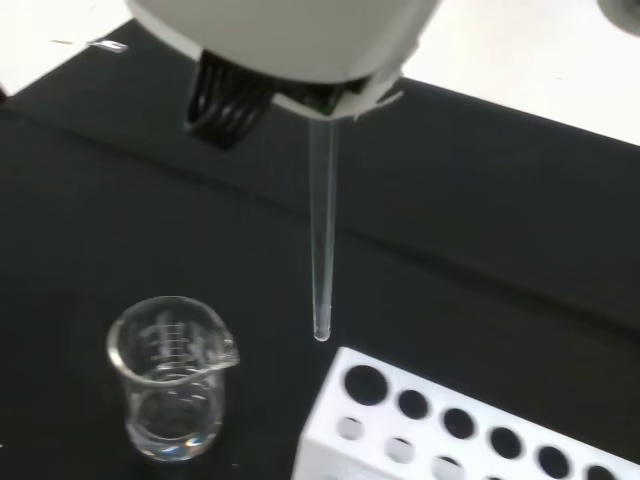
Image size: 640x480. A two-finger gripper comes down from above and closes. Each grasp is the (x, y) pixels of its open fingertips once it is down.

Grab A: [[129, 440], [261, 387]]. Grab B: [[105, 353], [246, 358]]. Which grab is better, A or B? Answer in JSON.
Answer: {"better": "B", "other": "slips"}

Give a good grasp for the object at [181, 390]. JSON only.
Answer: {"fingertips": [[99, 374], [245, 357]]}

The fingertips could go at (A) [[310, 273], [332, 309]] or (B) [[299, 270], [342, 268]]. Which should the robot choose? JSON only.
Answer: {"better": "B", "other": "too_narrow"}

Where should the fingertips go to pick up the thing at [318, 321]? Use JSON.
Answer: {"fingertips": [[300, 284], [341, 285]]}

